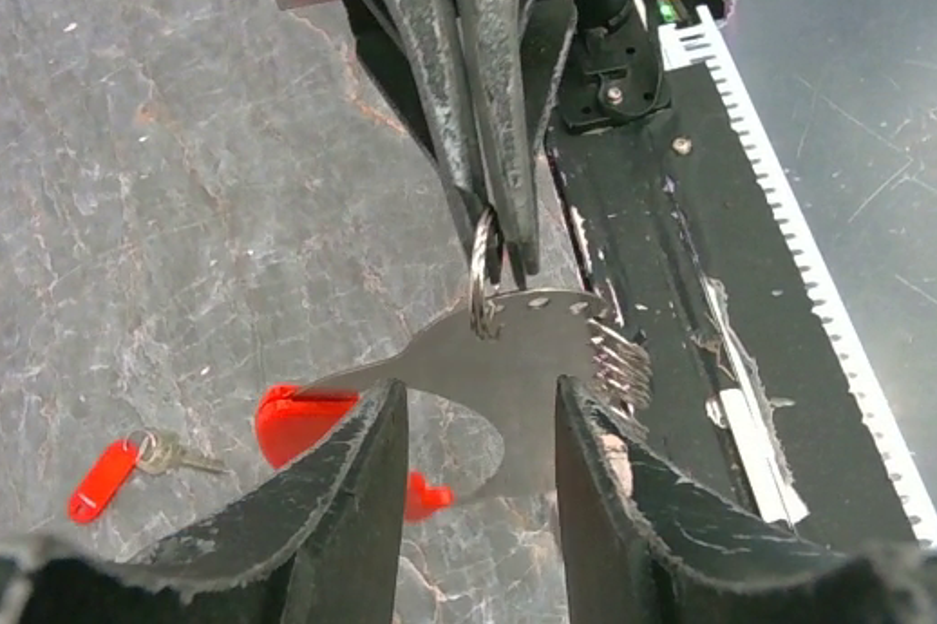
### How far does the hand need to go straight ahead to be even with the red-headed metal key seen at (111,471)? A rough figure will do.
approximately 5 inches

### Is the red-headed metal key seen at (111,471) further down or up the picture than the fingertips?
down

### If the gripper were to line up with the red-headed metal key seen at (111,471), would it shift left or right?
left

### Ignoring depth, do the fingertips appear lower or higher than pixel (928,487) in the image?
higher

